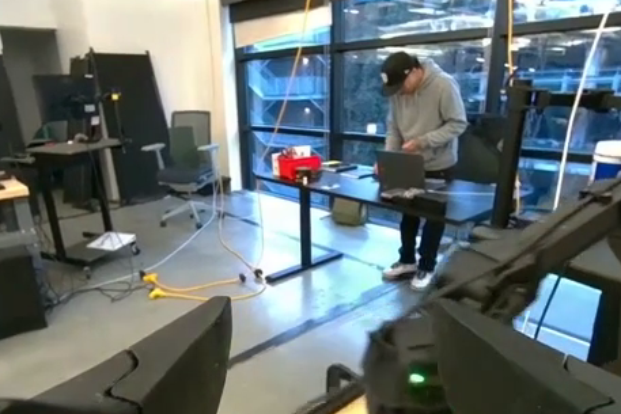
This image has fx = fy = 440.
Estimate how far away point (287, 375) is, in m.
2.233
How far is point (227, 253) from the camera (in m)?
3.811
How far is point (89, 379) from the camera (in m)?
0.064
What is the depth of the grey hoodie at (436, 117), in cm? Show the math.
Actual span ≈ 47.7 cm
Edges: (390, 104), (467, 127)
Apparent span = √((467 − 390)² + (127 − 104)²) = 80 px
Depth = focal length × actual span / apparent span = 440 × 47.7 / 80 = 262.4 cm
